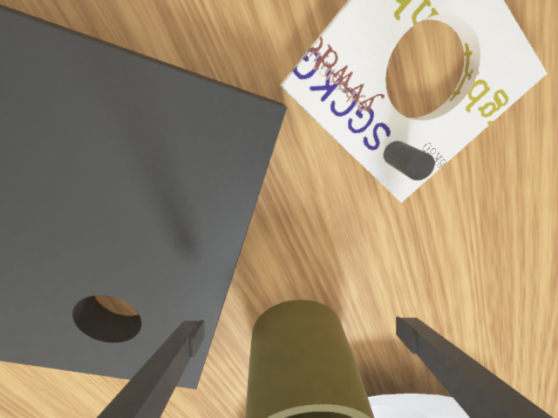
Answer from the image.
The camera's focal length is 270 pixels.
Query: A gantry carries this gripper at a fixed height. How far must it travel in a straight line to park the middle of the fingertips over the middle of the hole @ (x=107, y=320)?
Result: 10 cm
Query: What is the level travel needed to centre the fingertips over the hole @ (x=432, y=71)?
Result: 12 cm
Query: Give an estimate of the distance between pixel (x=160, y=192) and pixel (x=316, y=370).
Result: 11 cm
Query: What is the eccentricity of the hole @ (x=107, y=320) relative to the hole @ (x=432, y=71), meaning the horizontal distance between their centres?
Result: 19 cm
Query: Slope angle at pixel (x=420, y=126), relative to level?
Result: 0°
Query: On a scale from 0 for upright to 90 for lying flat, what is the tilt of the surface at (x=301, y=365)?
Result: 1°
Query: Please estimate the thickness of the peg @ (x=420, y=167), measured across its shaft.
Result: 1 cm
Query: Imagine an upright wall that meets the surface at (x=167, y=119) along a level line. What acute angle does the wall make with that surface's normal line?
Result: 0°
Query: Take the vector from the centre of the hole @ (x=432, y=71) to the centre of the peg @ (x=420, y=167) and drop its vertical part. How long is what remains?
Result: 3 cm
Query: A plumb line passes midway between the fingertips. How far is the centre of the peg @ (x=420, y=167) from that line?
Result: 8 cm
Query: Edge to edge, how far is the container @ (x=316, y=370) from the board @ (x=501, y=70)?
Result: 8 cm
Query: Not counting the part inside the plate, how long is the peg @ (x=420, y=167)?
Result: 2 cm
